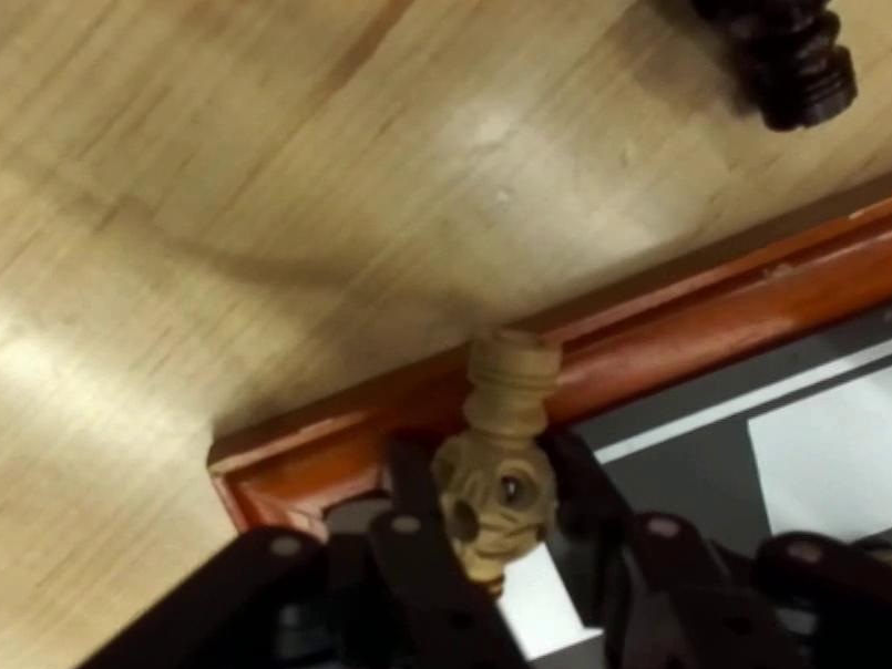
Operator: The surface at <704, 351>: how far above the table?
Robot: Approx. 0.016 m
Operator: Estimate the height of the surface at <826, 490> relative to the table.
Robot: Approx. 0.022 m
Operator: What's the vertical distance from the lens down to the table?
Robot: Approx. 0.165 m
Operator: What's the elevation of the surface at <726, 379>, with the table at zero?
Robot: Approx. 0.020 m
